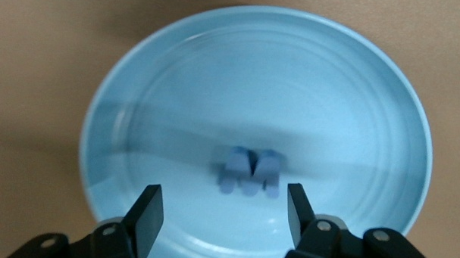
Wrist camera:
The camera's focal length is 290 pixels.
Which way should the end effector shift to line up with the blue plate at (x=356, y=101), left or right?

right

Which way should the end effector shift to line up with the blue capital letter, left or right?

right

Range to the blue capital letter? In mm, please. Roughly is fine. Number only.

179

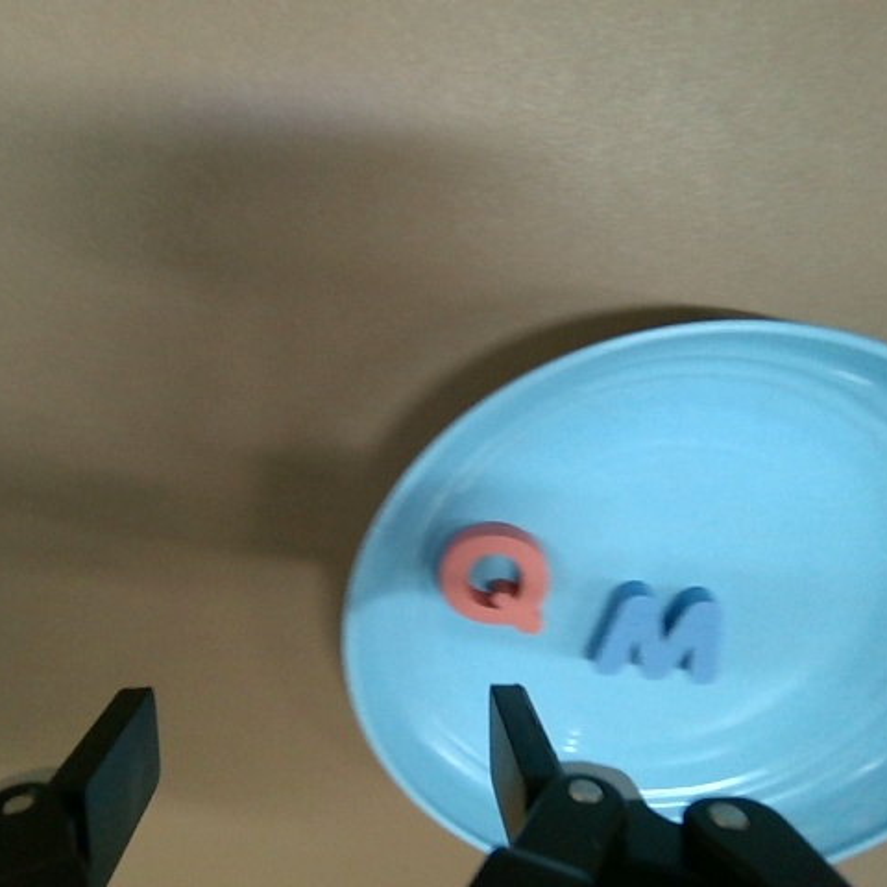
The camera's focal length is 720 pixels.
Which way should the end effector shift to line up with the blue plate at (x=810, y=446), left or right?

right

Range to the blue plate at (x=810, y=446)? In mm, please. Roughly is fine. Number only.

198

